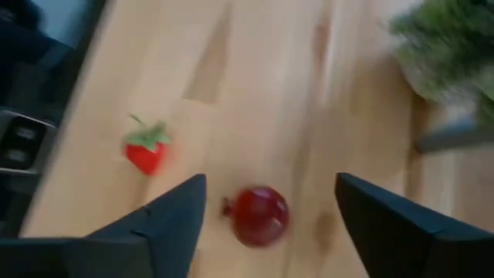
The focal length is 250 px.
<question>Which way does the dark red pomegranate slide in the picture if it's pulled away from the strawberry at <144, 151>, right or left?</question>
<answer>right</answer>
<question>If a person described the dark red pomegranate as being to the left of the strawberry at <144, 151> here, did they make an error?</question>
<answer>yes</answer>
